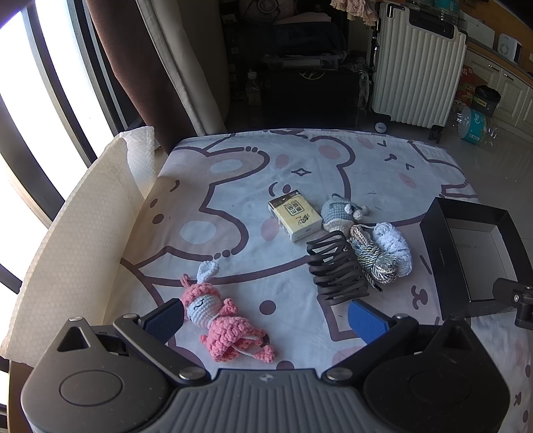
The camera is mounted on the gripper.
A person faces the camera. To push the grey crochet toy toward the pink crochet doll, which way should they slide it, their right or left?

right

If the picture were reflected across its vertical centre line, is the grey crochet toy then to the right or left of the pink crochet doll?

left

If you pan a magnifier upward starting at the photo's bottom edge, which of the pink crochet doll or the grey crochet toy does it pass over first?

the pink crochet doll

